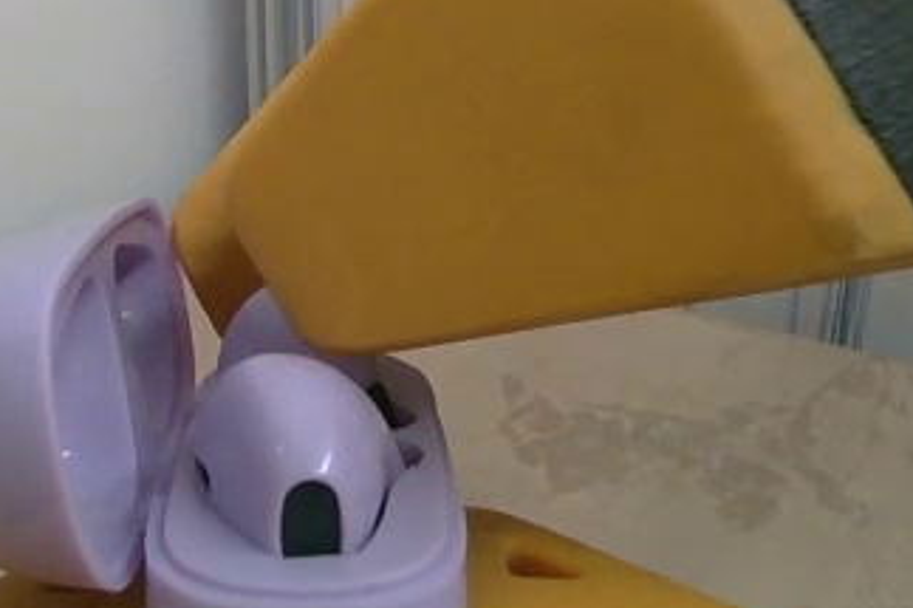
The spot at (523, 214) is 31 cm above the table.
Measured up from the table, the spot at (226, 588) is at 29 cm.
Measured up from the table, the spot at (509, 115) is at 31 cm.
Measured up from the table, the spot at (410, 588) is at 29 cm.
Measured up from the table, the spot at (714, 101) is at 32 cm.
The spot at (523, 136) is 31 cm above the table.
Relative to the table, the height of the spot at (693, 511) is 0 cm.
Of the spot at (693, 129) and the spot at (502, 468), the spot at (693, 129) is higher.
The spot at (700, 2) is 32 cm above the table.
